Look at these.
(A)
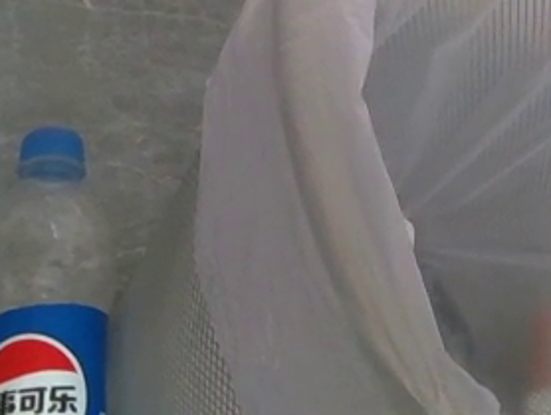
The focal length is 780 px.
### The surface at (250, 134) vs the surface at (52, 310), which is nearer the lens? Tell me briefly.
The surface at (250, 134) is in front.

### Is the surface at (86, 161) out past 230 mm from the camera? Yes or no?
yes

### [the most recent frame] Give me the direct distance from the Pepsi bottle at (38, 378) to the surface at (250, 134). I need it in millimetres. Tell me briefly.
Close to 195 mm.

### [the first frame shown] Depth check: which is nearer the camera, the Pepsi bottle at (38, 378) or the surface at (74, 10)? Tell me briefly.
The Pepsi bottle at (38, 378) is in front.

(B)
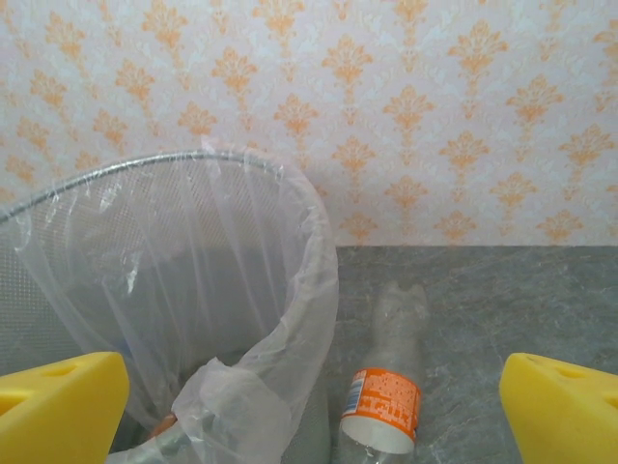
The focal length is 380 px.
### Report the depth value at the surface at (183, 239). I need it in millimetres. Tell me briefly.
Around 359 mm.

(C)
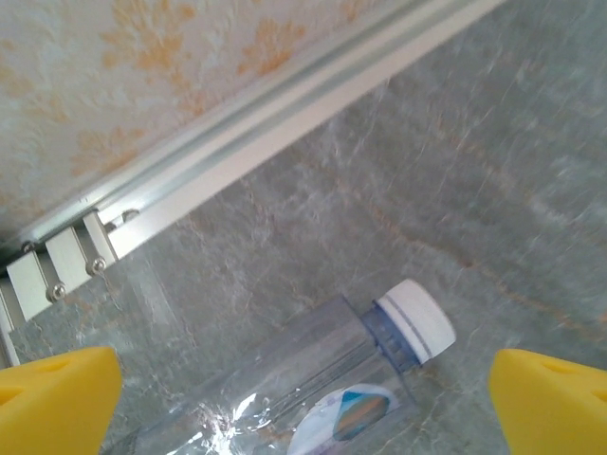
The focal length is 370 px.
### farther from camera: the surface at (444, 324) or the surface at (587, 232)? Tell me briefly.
The surface at (587, 232).

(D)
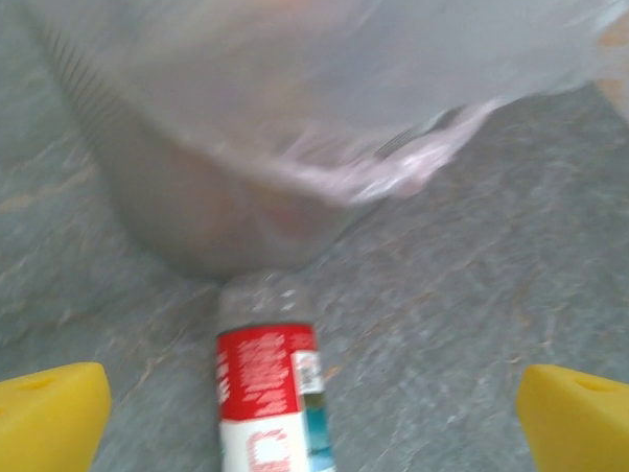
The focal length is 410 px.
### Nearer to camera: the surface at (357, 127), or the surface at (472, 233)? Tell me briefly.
That would be the surface at (357, 127).

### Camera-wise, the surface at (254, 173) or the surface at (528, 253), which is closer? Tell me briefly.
It's the surface at (254, 173).

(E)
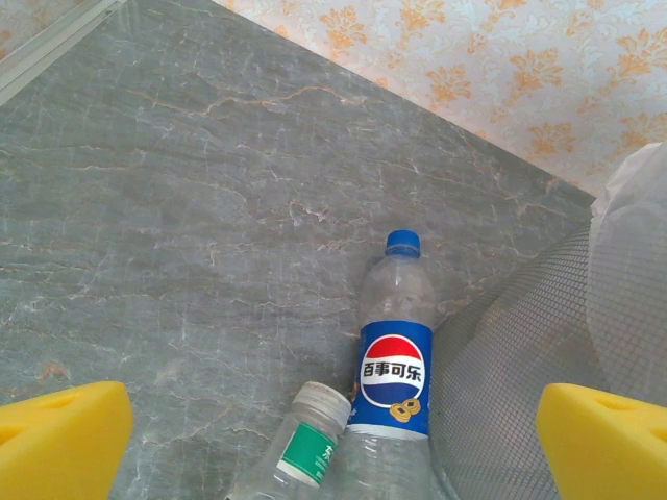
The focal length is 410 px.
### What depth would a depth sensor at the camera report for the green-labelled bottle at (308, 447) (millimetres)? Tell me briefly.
Looks like 264 mm.

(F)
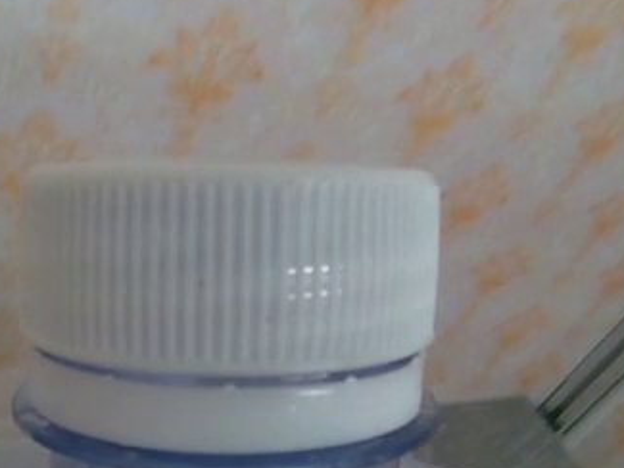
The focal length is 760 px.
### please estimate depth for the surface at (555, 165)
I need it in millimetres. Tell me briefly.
Looks like 524 mm.

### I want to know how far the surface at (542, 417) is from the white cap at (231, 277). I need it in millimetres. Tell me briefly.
Somewhere around 714 mm.

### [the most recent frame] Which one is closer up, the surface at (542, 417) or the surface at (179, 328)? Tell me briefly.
The surface at (179, 328) is nearer.

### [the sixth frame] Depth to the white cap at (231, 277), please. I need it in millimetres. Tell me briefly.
82 mm or so.

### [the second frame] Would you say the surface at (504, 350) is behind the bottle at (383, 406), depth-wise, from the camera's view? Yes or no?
yes

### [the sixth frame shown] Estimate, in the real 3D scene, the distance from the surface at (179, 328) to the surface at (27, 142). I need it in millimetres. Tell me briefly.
About 291 mm.

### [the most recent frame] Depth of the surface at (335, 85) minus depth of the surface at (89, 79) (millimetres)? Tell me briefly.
63 mm farther.

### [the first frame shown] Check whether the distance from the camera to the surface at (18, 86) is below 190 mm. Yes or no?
no

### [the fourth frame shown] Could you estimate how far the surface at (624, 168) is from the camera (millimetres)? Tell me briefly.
Approximately 519 mm.

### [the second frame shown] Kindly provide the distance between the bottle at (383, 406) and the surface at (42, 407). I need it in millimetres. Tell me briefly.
My estimate is 321 mm.

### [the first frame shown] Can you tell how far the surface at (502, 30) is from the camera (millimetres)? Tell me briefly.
Maybe 307 mm.

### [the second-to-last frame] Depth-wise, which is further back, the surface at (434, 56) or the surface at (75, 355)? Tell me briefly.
The surface at (434, 56) is the farther one.

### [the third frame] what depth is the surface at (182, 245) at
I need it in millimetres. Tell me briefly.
Estimated at 212 mm.

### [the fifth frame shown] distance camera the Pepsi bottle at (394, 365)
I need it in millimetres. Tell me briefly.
Close to 293 mm.

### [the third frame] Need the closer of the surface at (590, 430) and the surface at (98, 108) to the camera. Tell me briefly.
It looks like the surface at (590, 430) is nearer.

